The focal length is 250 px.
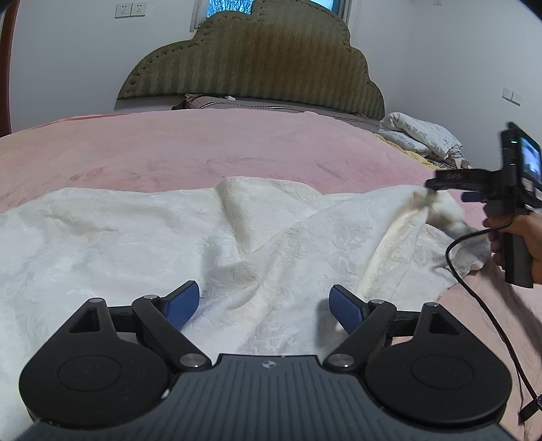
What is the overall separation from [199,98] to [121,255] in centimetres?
118.3

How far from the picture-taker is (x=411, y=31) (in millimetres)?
1368

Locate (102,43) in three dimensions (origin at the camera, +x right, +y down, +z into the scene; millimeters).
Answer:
(-825, -915, 799)

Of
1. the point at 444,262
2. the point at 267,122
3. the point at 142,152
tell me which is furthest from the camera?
the point at 267,122

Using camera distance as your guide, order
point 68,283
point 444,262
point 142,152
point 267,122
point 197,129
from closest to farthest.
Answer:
point 68,283 < point 444,262 < point 142,152 < point 197,129 < point 267,122

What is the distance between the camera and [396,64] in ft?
5.34

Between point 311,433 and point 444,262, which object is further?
point 444,262

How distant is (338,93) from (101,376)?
1904mm

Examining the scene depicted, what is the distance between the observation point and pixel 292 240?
0.18 metres

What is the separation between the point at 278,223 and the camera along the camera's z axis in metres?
0.20

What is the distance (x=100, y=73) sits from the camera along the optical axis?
89.3 centimetres

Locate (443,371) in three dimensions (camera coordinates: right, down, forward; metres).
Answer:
(0.047, 0.038, 0.047)

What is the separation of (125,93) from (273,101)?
0.86m

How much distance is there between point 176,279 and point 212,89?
135.6 cm

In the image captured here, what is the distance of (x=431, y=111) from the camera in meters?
1.52

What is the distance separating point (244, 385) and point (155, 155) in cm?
35.0

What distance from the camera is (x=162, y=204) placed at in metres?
0.19

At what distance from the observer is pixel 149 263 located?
0.458 ft

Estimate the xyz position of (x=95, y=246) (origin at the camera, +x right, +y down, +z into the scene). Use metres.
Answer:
(-0.114, 0.013, 0.139)

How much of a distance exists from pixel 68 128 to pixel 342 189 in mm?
550

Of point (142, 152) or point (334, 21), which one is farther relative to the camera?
point (334, 21)

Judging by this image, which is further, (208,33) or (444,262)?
(208,33)

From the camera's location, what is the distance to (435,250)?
22.2cm
